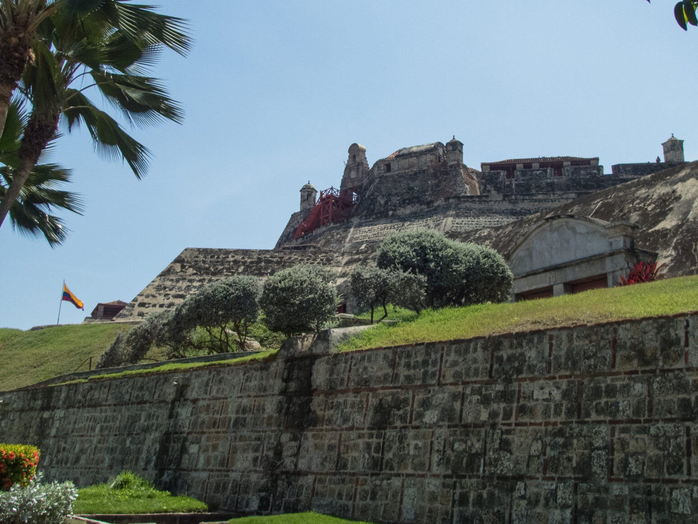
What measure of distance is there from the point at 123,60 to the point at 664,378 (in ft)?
28.6

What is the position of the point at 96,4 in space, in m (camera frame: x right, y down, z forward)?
(-3.44, -3.51, 9.80)

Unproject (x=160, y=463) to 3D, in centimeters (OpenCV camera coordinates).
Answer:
(-358, 379, 1430)

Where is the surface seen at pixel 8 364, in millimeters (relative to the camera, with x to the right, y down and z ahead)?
(-12484, 3723, 27419)

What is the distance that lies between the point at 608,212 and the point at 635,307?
11938 millimetres

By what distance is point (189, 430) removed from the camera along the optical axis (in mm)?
14029

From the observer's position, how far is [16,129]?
489 inches

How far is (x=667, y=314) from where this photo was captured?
831cm

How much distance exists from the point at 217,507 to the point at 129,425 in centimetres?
378

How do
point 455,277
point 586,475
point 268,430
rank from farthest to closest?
point 455,277
point 268,430
point 586,475

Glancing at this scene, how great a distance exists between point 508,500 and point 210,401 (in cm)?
668

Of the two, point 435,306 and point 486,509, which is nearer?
point 486,509

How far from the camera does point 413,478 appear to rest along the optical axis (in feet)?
32.9

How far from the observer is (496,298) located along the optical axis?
1693 centimetres

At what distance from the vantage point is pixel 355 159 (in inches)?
1815

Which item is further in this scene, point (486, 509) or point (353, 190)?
point (353, 190)

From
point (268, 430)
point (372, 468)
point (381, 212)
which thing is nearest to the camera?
point (372, 468)

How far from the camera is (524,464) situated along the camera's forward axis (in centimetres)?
889

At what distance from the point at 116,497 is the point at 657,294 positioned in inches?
377

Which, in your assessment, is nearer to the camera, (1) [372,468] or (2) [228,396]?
(1) [372,468]

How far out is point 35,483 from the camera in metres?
8.23

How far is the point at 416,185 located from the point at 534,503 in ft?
107

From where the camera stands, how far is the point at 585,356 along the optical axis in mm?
8826
